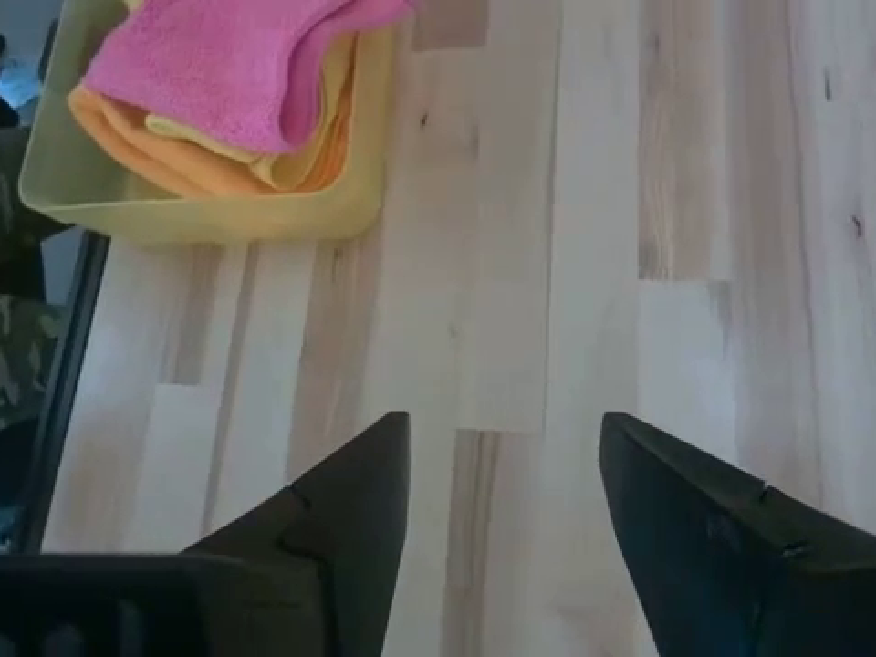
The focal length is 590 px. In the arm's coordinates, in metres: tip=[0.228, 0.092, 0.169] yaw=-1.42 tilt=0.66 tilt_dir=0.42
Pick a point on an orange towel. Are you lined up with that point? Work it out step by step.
Orange towel: at (198, 174)
Going straight down, the gripper lands at: (551, 472)
Error right in the picture ≈ -0.182 m
Error up in the picture ≈ 0.157 m
Picture right, in the arm's axes = (cos(yaw), sin(yaw)) = (cos(-1.42), sin(-1.42)) = (0.150, -0.989)
Picture up, in the arm's axes = (-sin(yaw), cos(yaw)) = (0.989, 0.150)
Move = error right × picture right + error up × picture up = -0.182 × (0.150, -0.989) + 0.157 × (0.989, 0.150) = (0.128, 0.204) m
New position = tip + move = (0.228, 0.092) + (0.128, 0.204) = (0.356, 0.296) m
Distance to move = √(0.128² + 0.204²) = 0.241 m
Lined up (within 0.02 m)? 0.241 ≥ 0.02, so no
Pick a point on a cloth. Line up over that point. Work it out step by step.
Cloth: at (283, 170)
Going straight down, the gripper lands at: (551, 472)
Error right in the picture ≈ -0.130 m
Error up in the picture ≈ 0.151 m
Picture right, in the arm's axes = (cos(yaw), sin(yaw)) = (cos(-1.42), sin(-1.42)) = (0.150, -0.989)
Picture up, in the arm's axes = (-sin(yaw), cos(yaw)) = (0.989, 0.150)
Move = error right × picture right + error up × picture up = -0.130 × (0.150, -0.989) + 0.151 × (0.989, 0.150) = (0.130, 0.151) m
New position = tip + move = (0.228, 0.092) + (0.130, 0.151) = (0.358, 0.243) m
Distance to move = √(0.130² + 0.151²) = 0.199 m
Lined up before moving (within 0.02 m)? 0.199 ≥ 0.02, so no
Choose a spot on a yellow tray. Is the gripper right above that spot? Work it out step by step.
Yellow tray: at (75, 183)
Going straight down, the gripper lands at: (551, 472)
Error right in the picture ≈ -0.259 m
Error up in the picture ≈ 0.159 m
Picture right, in the arm's axes = (cos(yaw), sin(yaw)) = (cos(-1.42), sin(-1.42)) = (0.150, -0.989)
Picture up, in the arm's axes = (-sin(yaw), cos(yaw)) = (0.989, 0.150)
Move = error right × picture right + error up × picture up = -0.259 × (0.150, -0.989) + 0.159 × (0.989, 0.150) = (0.118, 0.280) m
New position = tip + move = (0.228, 0.092) + (0.118, 0.280) = (0.346, 0.372) m
Distance to move = √(0.118² + 0.280²) = 0.304 m
Lined up (within 0.02 m)? 0.304 ≥ 0.02, so no
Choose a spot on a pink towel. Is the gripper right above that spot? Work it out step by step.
Pink towel: at (205, 61)
Going straight down, the gripper lands at: (551, 472)
Error right in the picture ≈ -0.154 m
Error up in the picture ≈ 0.190 m
Picture right, in the arm's axes = (cos(yaw), sin(yaw)) = (cos(-1.42), sin(-1.42)) = (0.150, -0.989)
Picture up, in the arm's axes = (-sin(yaw), cos(yaw)) = (0.989, 0.150)
Move = error right × picture right + error up × picture up = -0.154 × (0.150, -0.989) + 0.190 × (0.989, 0.150) = (0.165, 0.181) m
New position = tip + move = (0.228, 0.092) + (0.165, 0.181) = (0.393, 0.273) m
Distance to move = √(0.165² + 0.181²) = 0.245 m
Lined up (within 0.02 m)? 0.245 ≥ 0.02, so no
